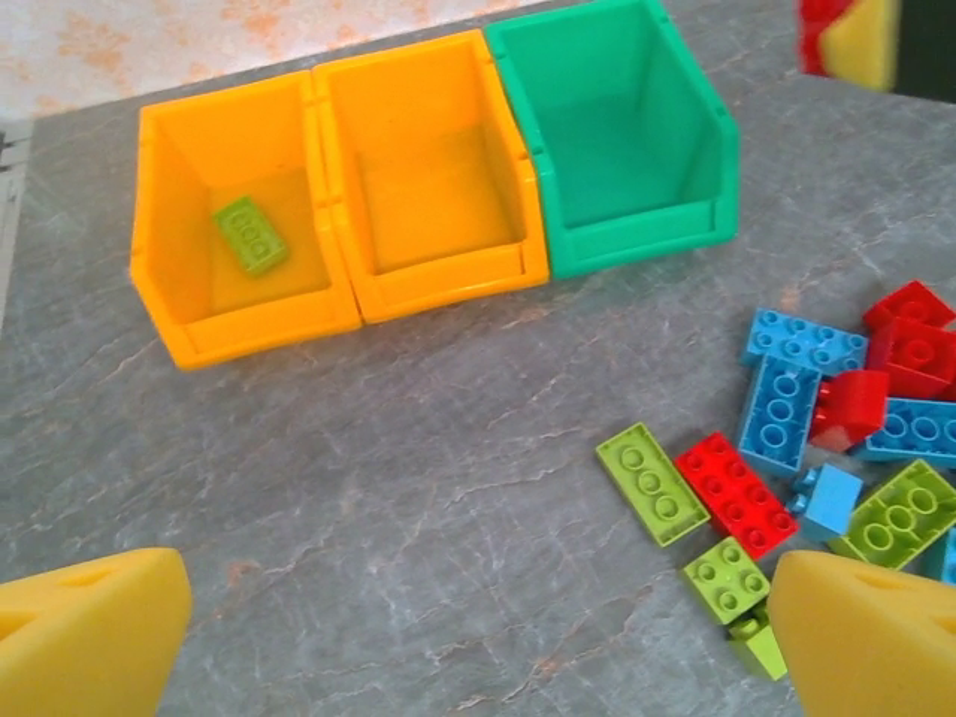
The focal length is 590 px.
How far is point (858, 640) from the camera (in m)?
0.074
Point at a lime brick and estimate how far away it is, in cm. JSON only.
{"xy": [251, 233], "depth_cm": 42.4}
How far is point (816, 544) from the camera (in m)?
0.314
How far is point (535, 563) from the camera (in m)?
0.326
